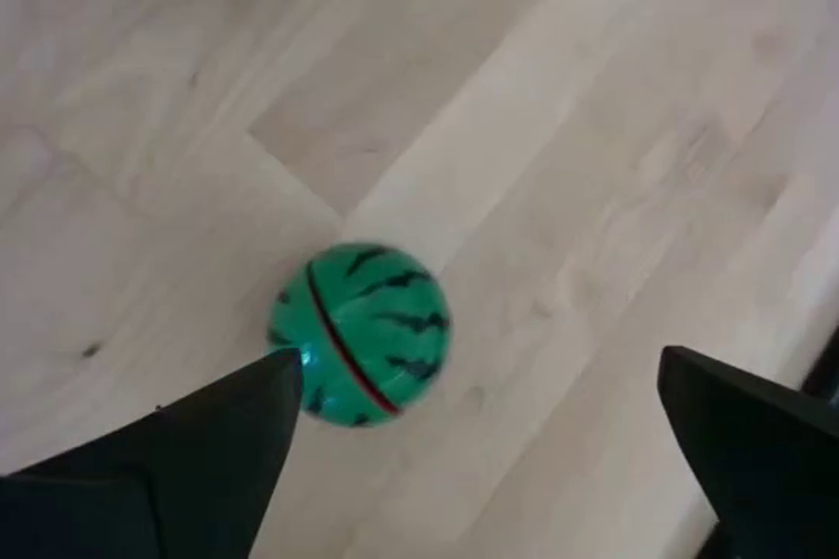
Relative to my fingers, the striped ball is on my left.
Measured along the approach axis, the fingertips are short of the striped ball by 4.2 cm.
